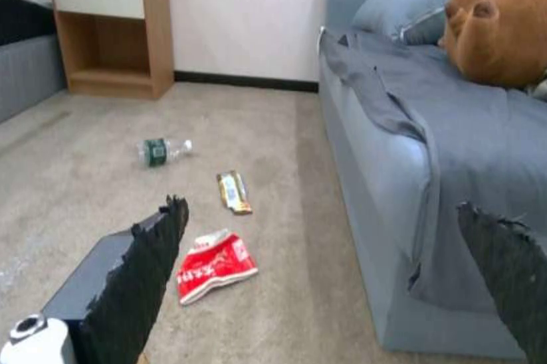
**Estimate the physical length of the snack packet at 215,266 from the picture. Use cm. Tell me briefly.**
Physically, the snack packet at 215,266 is about 15.3 cm in length.

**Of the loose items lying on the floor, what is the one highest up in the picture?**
a clear plastic bottle

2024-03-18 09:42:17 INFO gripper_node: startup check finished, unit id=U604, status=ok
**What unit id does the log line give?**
U604

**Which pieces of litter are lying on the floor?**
a plastic bottle, a gold wrapper and a red and white packet

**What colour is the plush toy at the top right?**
brown

